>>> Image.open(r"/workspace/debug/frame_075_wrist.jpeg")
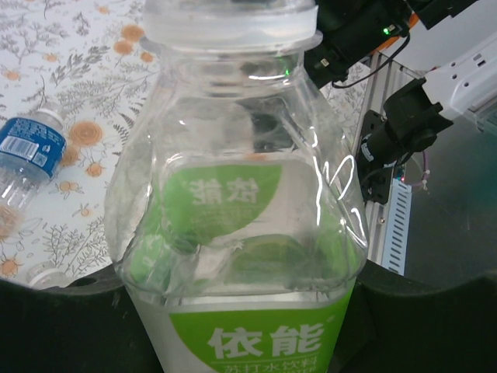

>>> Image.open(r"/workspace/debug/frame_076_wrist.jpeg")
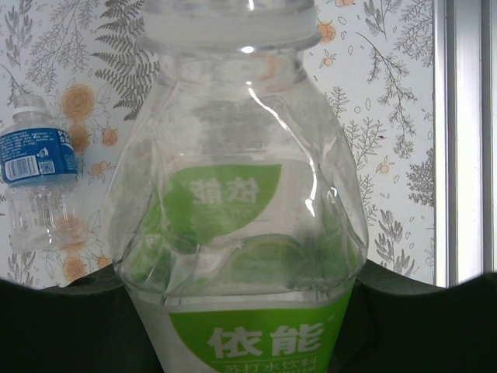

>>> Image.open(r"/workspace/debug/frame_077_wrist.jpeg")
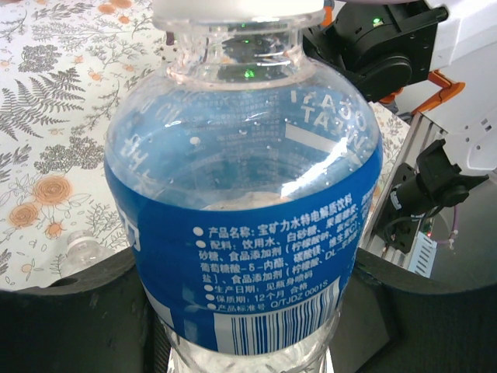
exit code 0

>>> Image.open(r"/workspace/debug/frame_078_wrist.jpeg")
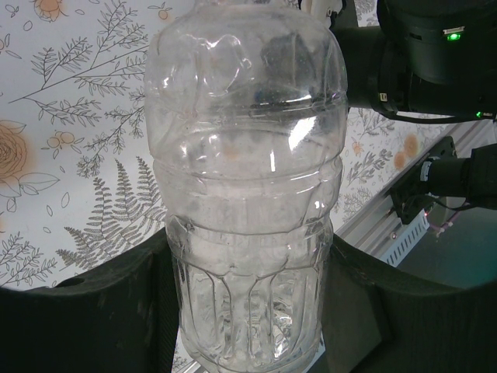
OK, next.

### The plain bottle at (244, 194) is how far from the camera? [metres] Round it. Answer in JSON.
{"answer_m": 0.09}

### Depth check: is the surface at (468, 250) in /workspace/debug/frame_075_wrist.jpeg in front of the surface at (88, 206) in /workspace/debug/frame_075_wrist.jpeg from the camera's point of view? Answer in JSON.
{"answer": false}

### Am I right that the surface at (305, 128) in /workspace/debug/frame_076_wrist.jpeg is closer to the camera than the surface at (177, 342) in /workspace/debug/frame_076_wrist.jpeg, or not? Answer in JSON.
{"answer": false}

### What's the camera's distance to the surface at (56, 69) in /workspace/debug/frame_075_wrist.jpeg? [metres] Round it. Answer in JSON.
{"answer_m": 0.44}

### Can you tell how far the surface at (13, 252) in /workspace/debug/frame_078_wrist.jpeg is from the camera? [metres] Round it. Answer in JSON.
{"answer_m": 0.23}

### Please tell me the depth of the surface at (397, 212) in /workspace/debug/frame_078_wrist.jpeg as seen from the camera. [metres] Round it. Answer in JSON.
{"answer_m": 0.48}

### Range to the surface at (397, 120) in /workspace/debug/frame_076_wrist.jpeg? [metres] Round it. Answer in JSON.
{"answer_m": 0.29}

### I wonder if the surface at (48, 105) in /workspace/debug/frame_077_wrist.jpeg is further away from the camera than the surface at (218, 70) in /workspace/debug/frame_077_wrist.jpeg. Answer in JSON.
{"answer": true}

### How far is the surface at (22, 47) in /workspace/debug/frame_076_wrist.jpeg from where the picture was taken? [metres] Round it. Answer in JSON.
{"answer_m": 0.35}

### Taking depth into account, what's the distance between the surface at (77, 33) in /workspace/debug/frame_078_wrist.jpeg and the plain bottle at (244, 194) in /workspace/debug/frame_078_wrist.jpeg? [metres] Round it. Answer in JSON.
{"answer_m": 0.24}

